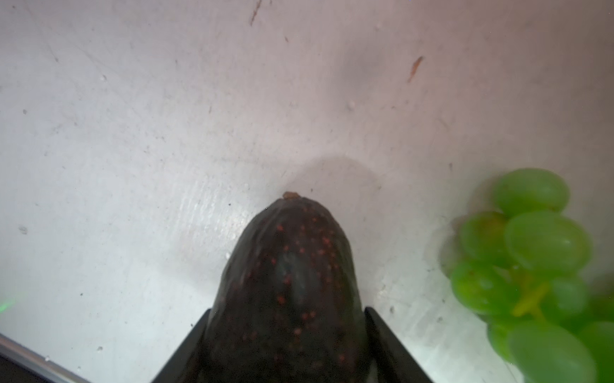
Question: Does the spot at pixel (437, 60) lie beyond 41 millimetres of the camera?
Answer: Yes.

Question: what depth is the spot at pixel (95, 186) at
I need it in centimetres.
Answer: 11.3 centimetres.

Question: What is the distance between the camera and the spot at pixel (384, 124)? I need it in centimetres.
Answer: 9.9 centimetres.

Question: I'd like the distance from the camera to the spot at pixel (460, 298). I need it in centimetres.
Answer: 9.8 centimetres.

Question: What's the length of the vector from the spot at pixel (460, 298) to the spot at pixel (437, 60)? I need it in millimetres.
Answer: 87 millimetres.

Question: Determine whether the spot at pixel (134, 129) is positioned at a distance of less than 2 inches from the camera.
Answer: No.

